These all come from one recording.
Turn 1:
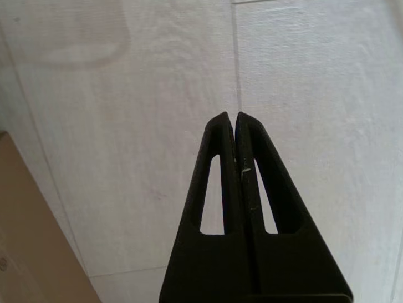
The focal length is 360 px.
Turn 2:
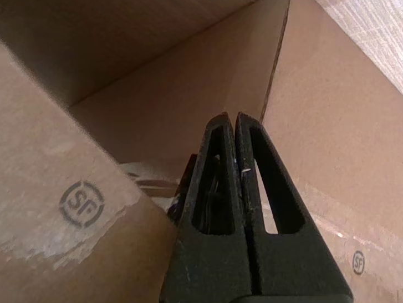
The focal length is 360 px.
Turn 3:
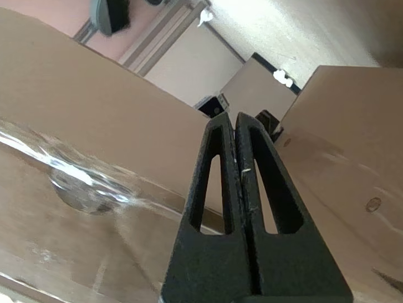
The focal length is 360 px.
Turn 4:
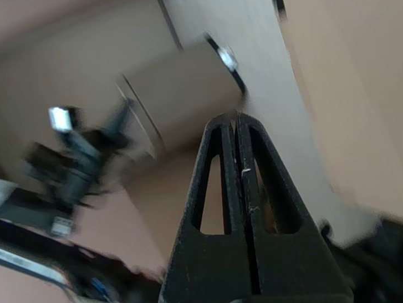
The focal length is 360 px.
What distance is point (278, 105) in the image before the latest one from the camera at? Around 93.3cm.
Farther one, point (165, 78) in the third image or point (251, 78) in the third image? Point (165, 78) in the third image.
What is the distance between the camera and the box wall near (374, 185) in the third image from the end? I'd say 19.1cm.
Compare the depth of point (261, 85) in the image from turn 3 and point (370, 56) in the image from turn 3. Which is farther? Point (261, 85) in the image from turn 3, it's more distant.
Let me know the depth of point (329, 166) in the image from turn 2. Roughly 16.8cm from the viewpoint.
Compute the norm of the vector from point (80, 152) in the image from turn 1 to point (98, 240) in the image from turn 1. Close to 12.3cm.
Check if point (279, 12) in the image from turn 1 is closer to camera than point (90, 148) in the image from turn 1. Yes
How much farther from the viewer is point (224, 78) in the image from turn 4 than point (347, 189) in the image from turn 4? Approximately 51.6cm.
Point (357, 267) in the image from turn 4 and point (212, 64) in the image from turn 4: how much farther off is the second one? That's about 51.1cm.
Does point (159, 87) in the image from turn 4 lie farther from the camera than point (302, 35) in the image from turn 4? Yes
